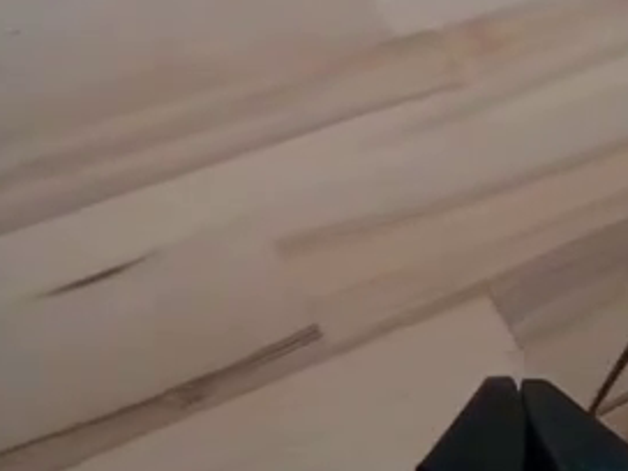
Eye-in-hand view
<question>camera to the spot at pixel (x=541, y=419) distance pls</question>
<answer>In camera coordinates, the spot at pixel (x=541, y=419) has a depth of 0.085 meters.</answer>
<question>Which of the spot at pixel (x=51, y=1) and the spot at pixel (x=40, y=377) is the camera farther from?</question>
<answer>Of the spot at pixel (x=51, y=1) and the spot at pixel (x=40, y=377), the camera is farther from the spot at pixel (x=51, y=1).</answer>
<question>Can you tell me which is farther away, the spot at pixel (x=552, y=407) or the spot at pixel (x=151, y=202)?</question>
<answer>Of the pair the spot at pixel (x=552, y=407) and the spot at pixel (x=151, y=202), the one farther out is the spot at pixel (x=151, y=202).</answer>
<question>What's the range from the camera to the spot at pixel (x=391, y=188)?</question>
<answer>The depth of the spot at pixel (x=391, y=188) is 0.242 meters.</answer>
